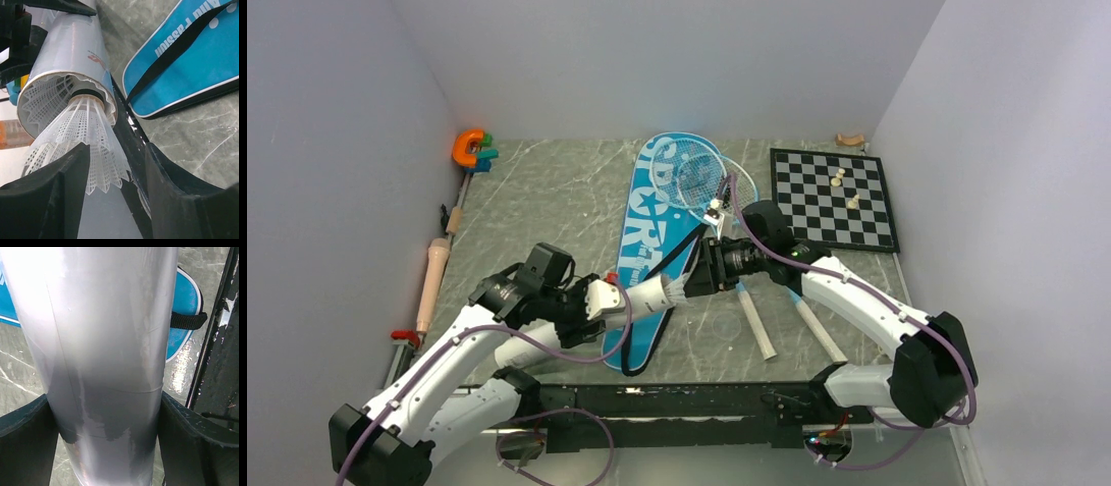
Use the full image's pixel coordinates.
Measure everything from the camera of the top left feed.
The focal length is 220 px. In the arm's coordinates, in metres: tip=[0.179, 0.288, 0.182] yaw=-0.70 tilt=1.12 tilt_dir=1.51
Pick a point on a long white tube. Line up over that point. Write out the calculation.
Long white tube: at (69, 55)
Going straight down, the gripper lands at: (231, 128)
Offset right in the image ≈ -0.031 m
Offset up in the image ≈ 0.064 m
Image right, in the arm's axes = (cos(yaw), sin(yaw)) = (cos(-0.70), sin(-0.70)) = (0.765, -0.644)
Image up, in the arm's axes = (-sin(yaw), cos(yaw)) = (0.644, 0.765)
Move = offset right × image right + offset up × image up = -0.031 × (0.765, -0.644) + 0.064 × (0.644, 0.765) = (0.018, 0.069) m
New position = tip + move = (0.179, 0.288) + (0.018, 0.069) = (0.197, 0.357) m
Length of the move = √(0.018² + 0.069²) = 0.071 m
Already lined up (within 0.02 m)? 0.071 ≥ 0.02, so no
